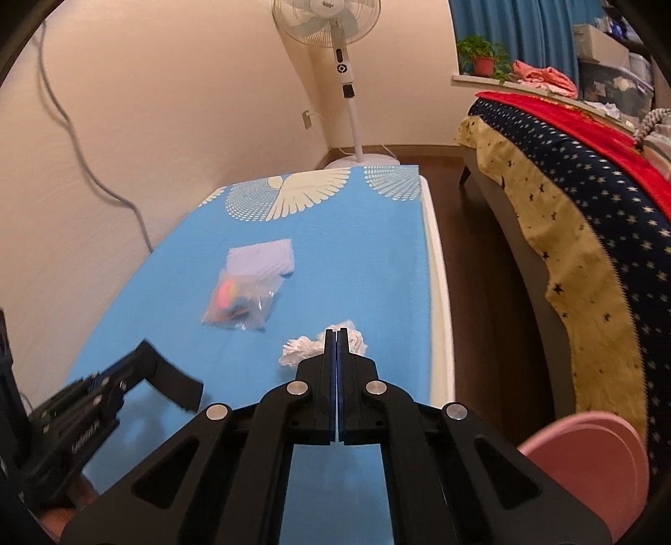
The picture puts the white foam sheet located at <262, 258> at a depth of 30 cm.
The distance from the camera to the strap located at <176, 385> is 14 cm.
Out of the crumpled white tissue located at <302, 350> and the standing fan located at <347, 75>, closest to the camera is the crumpled white tissue.
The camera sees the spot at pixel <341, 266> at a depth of 29 cm.
